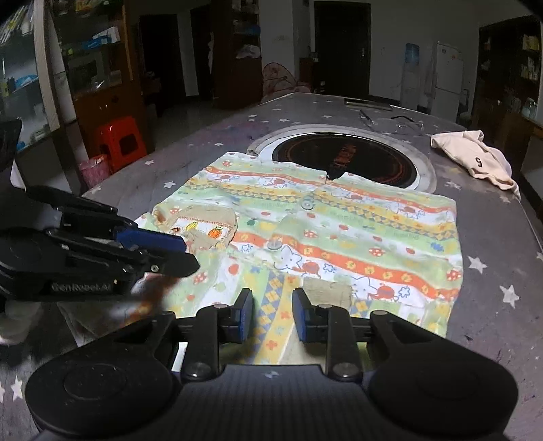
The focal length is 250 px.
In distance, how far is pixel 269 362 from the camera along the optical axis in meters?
0.136

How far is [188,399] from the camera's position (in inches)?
1.70

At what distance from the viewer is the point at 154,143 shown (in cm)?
257.0

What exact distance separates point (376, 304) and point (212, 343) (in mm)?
128

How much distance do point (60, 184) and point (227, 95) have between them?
2842 mm

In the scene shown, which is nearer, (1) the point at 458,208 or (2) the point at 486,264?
(2) the point at 486,264

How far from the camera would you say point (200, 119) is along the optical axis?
3.230m

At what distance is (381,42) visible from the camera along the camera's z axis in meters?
3.190

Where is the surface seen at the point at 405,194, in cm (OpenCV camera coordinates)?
(16.8, -5.1, 28.0)

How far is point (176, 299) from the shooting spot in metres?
0.161

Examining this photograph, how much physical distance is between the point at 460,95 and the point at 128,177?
4.737 metres

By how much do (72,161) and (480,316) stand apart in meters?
2.039

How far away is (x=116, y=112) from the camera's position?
1719 mm

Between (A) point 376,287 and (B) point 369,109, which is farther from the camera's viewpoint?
(B) point 369,109

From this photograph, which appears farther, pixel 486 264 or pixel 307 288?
pixel 486 264

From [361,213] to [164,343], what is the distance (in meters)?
0.230

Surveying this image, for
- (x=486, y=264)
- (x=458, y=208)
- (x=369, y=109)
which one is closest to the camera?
(x=486, y=264)

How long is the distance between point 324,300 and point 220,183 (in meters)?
0.213

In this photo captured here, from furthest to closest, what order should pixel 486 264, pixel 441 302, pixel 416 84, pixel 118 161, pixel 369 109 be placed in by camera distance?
pixel 416 84 > pixel 118 161 > pixel 369 109 > pixel 486 264 > pixel 441 302

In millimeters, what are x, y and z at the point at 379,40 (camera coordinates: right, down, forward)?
(1924, -3460, 3192)

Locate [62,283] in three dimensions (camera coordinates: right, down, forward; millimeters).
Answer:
(-100, 23, 89)

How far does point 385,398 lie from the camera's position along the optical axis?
41 millimetres

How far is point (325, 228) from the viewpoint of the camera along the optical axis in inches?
9.24
